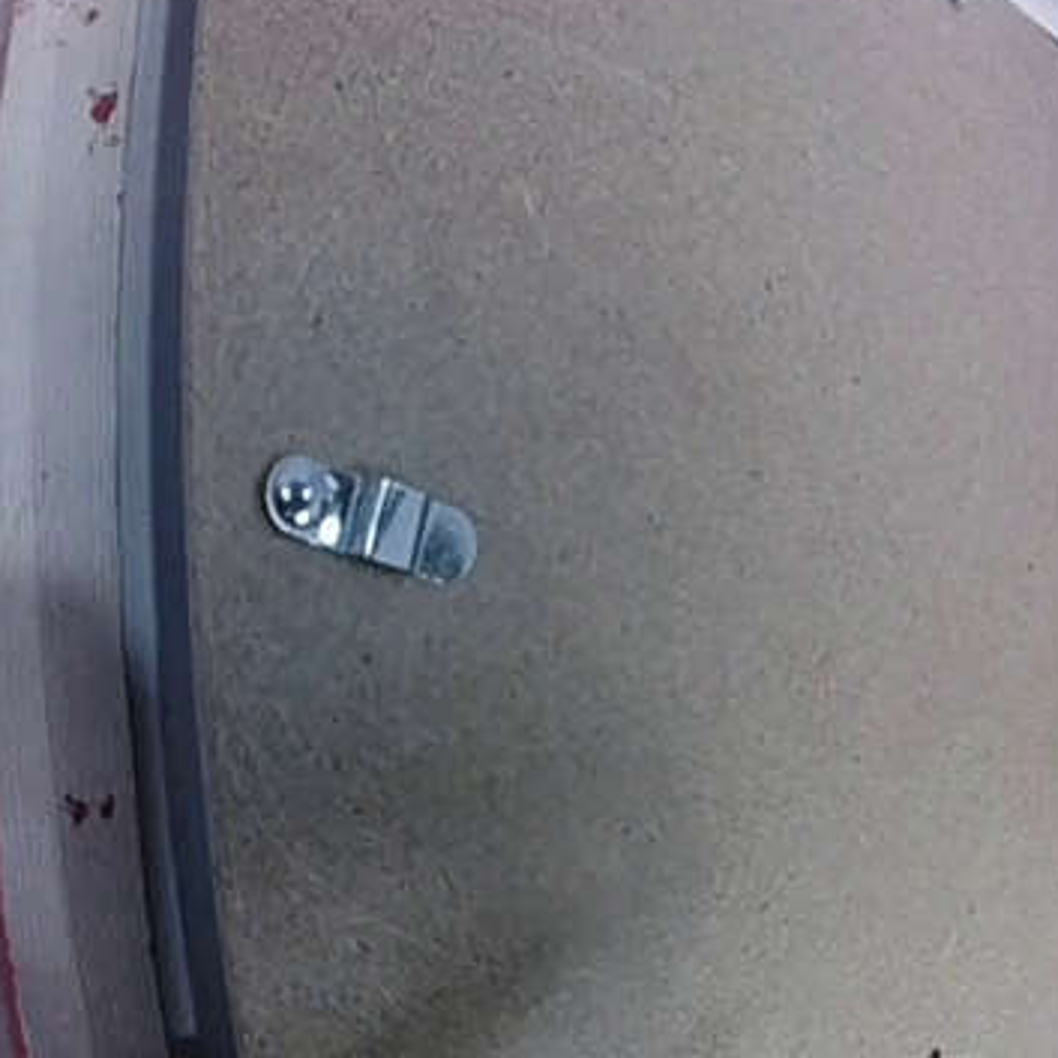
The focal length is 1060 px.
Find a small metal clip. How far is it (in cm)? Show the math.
Location: (373, 520)
Opposite edges: (357, 562), (381, 478)
Size in pixels = sqrt((381 - 357)^2 + (562 - 478)^2) = 87 px
Real size ≈ 1.1 cm
Distance from the camera = focal length * real size / size in pixels = 1060 * 1.1 / 87 = 13.4 cm
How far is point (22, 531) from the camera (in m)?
0.111
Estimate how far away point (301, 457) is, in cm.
12.4
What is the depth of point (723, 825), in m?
0.161
